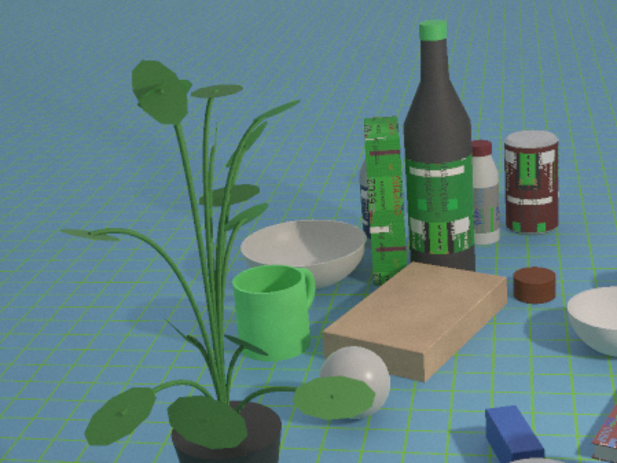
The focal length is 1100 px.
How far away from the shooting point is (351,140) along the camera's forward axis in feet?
6.186

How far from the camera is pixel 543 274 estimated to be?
1.246m

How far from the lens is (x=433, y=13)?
2925mm

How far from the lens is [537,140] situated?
138.7 centimetres

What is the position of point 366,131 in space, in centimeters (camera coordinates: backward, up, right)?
(-128.1, 11.6, 6.6)

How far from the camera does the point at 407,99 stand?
2111mm

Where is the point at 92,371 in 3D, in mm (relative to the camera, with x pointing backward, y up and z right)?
(-1161, -149, -229)

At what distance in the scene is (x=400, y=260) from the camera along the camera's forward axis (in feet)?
4.262

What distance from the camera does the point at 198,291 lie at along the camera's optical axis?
4.386 ft

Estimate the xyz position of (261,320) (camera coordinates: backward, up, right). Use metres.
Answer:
(-1.138, -0.092, -0.048)

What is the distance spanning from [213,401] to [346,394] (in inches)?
3.79

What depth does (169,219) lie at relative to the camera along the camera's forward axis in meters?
1.591

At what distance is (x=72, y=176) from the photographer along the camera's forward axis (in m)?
1.829
